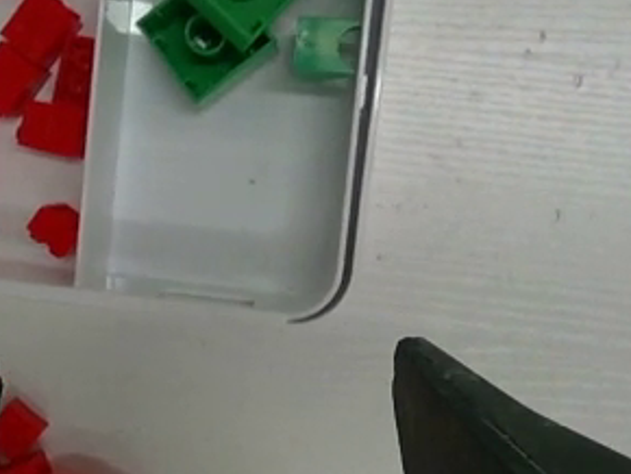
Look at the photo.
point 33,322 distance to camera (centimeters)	30.0
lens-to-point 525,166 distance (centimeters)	29.5
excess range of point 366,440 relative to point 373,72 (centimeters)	4.8
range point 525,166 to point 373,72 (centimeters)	7.1
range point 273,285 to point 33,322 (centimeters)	8.8
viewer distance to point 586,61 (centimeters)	29.2
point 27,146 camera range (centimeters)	27.8
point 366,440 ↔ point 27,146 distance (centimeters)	15.3
